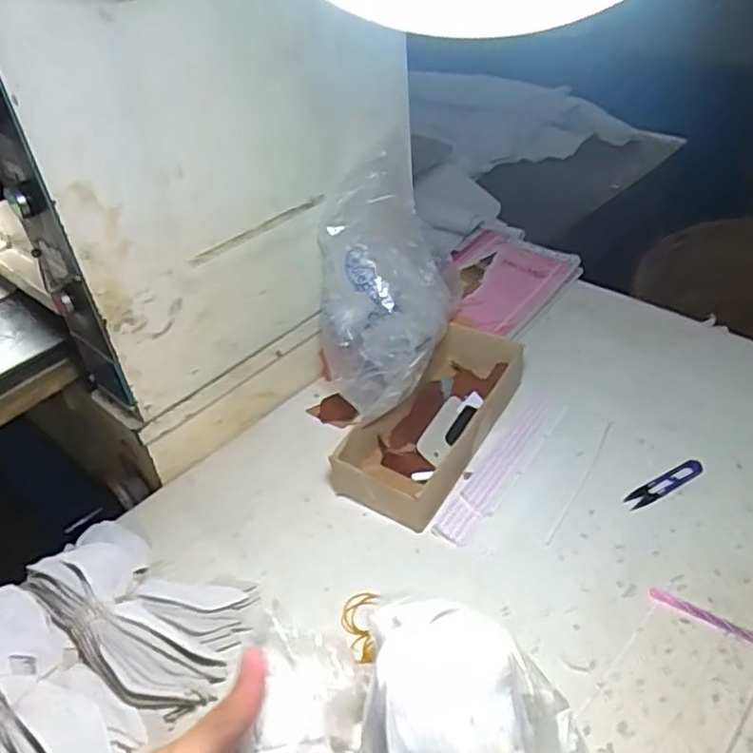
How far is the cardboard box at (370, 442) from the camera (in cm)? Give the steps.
Opposite edges: (484, 332), (369, 507)
Actual size ~ 24.9 cm
Apparent size = sqrt((484 - 369)**2 + (507 - 332)**2) = 209 px
Focal length ~ 660 px
Depth = focal length * actual size / apparent size = 660 * 24.9 / 209 = 78.6 cm
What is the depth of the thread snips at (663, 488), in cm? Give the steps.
Opposite edges: (625, 503), (700, 461)
Actual size ~ 9.2 cm
Apparent size = sqrt((700 - 625)**2 + (503 - 461)**2) = 86 px
Depth = focal length * actual size / apparent size = 660 * 9.2 / 86 = 70.6 cm
